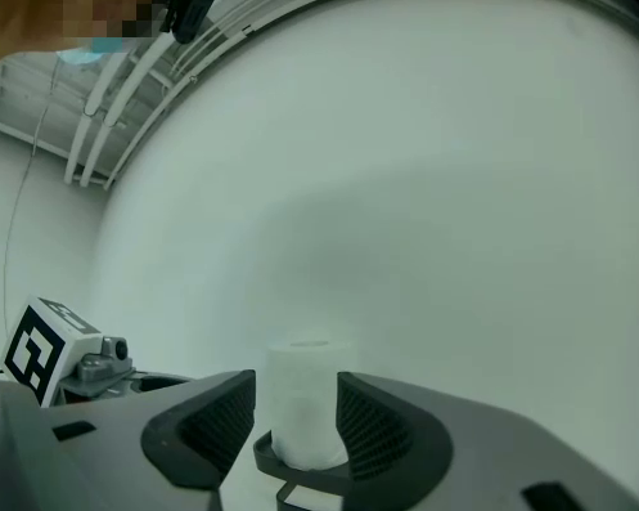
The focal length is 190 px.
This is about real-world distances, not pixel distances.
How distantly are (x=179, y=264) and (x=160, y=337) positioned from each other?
0.197m

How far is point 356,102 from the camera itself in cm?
33.1

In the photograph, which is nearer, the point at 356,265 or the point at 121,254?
the point at 356,265

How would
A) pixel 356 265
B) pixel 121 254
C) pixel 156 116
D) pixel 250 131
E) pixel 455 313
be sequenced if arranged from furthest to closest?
pixel 156 116 > pixel 121 254 > pixel 250 131 > pixel 356 265 > pixel 455 313

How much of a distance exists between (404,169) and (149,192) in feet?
3.005

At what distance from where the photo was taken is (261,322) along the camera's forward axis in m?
0.268

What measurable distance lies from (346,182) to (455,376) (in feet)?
0.926

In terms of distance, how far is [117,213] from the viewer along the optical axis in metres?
0.846

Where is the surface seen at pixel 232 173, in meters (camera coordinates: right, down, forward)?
(-0.192, -0.192, 0.402)

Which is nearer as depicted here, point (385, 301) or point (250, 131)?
point (385, 301)

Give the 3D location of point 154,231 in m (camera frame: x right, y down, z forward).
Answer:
(-0.530, -0.095, 0.503)

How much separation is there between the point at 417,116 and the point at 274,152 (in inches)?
10.41

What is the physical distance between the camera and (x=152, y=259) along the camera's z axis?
0.464 meters

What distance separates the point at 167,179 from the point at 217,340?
0.642 m

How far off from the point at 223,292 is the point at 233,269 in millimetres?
46

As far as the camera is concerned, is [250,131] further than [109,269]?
No

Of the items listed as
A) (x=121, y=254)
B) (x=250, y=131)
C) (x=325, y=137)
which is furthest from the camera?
(x=121, y=254)

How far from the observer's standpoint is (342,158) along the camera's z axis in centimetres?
30.1

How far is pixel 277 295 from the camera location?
272mm

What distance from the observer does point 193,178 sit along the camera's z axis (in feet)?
1.563

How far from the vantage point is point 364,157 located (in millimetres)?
287

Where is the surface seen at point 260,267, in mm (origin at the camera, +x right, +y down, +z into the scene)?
(-93, 17, 297)

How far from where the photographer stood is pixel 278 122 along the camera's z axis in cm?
39.3
